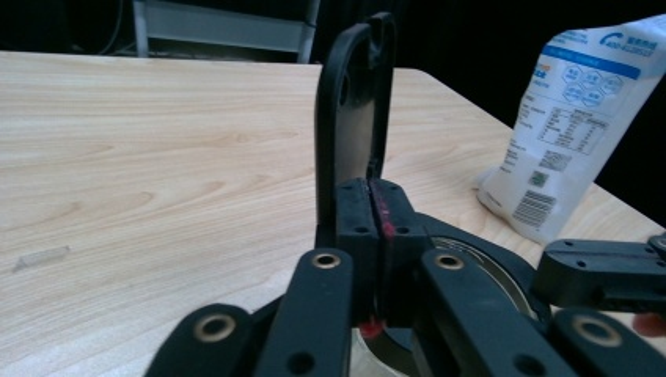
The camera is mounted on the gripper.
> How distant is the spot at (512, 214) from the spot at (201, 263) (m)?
approximately 0.264 m
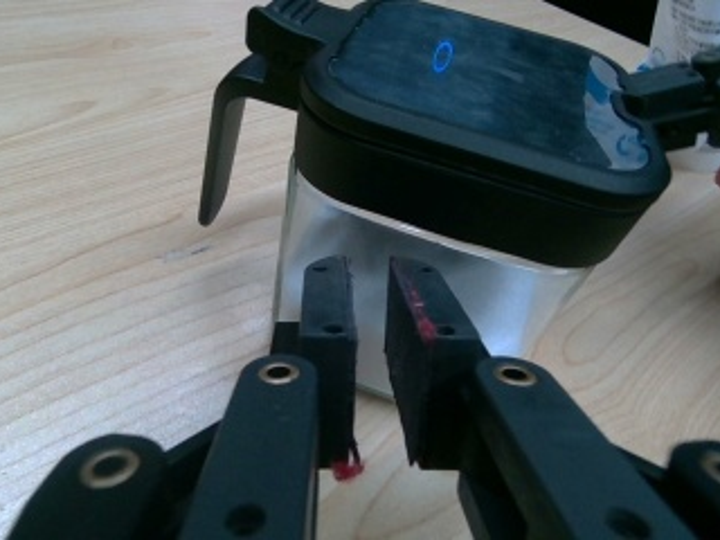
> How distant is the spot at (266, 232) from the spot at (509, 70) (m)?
approximately 0.106 m
